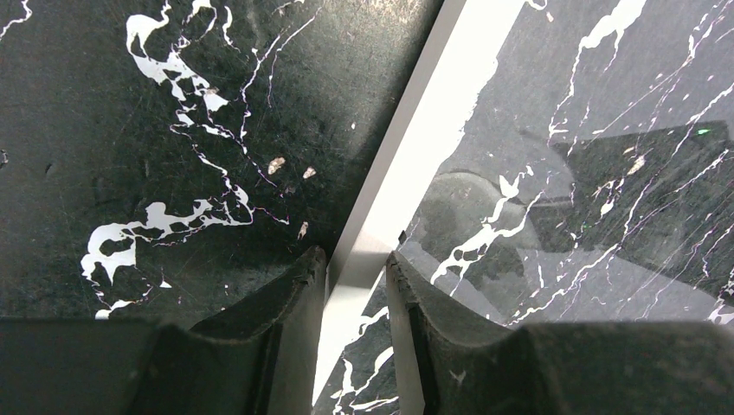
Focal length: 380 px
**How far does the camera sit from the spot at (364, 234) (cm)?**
about 14.3 cm

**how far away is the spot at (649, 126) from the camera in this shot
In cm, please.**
about 15.3 cm

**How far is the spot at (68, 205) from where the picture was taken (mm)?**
about 118 mm

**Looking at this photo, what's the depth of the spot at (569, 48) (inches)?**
about 5.0 in

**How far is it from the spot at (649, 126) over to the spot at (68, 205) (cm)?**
about 21.9 cm

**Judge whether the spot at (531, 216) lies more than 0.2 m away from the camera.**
no

